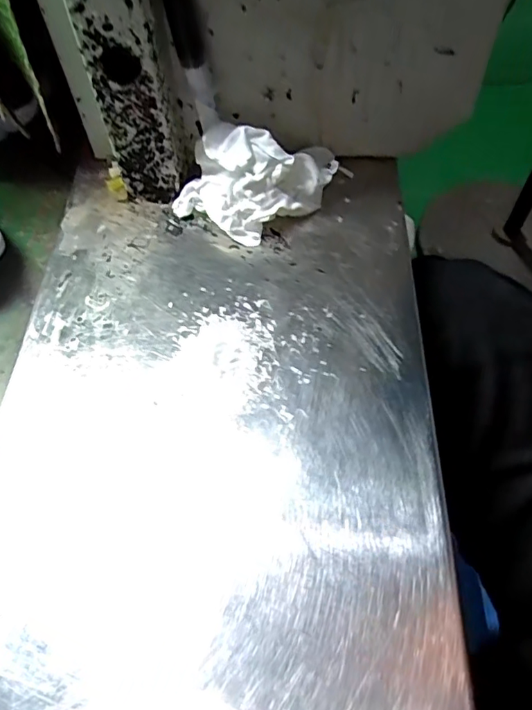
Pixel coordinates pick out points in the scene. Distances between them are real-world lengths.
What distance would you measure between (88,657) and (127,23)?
0.301 meters

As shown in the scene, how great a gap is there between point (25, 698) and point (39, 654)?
0.053ft

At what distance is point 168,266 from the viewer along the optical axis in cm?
33.5

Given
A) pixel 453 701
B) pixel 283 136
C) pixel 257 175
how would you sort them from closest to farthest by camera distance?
pixel 453 701 → pixel 257 175 → pixel 283 136

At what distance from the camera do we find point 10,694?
0.220 metres

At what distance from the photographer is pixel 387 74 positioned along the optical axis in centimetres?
32.4

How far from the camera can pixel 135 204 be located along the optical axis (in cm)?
36.2

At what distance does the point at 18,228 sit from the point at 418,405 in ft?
1.022

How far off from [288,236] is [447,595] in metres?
0.225

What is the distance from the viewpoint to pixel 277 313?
31.4 cm

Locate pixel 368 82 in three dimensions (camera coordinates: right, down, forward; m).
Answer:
(0.063, -0.168, 0.324)

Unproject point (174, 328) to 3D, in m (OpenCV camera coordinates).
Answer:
(-0.054, -0.015, 0.311)

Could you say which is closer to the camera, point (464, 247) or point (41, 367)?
point (41, 367)

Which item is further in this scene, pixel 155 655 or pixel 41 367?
pixel 41 367

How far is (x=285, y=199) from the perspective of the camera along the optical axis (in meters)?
0.337

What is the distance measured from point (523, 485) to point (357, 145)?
257 millimetres

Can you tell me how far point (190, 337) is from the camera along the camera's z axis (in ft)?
1.007

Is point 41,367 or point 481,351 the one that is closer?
point 41,367

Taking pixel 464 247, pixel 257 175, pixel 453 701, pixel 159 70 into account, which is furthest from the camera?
pixel 464 247

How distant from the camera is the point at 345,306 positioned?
1.032 feet

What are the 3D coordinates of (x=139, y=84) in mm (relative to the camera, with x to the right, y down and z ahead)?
(-71, -151, 294)

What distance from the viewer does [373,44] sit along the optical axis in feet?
0.990
